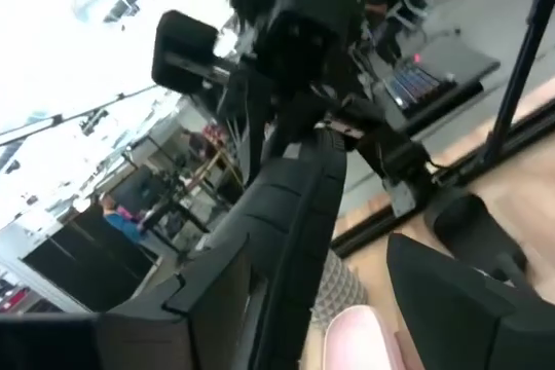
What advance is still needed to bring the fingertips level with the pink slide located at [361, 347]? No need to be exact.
~16 cm
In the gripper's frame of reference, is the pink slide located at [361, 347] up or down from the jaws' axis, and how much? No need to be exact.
down by 21 cm
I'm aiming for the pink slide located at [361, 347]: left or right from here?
right
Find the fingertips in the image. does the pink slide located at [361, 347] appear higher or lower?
lower
